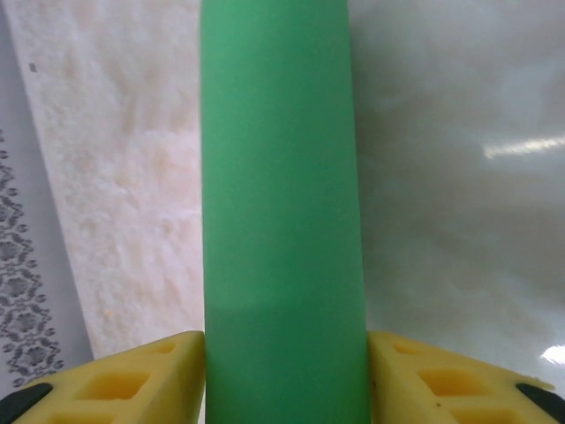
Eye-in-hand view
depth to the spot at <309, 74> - 78 mm
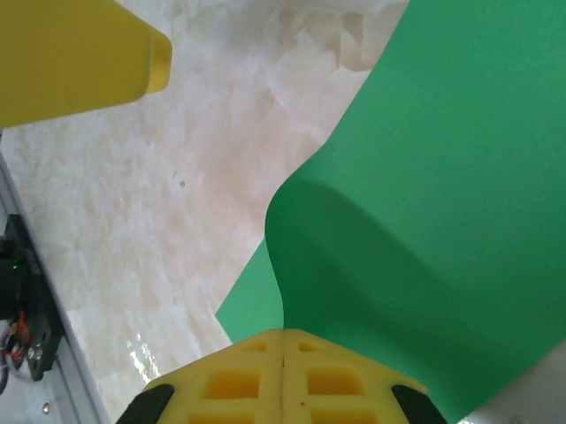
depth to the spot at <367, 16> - 126 mm
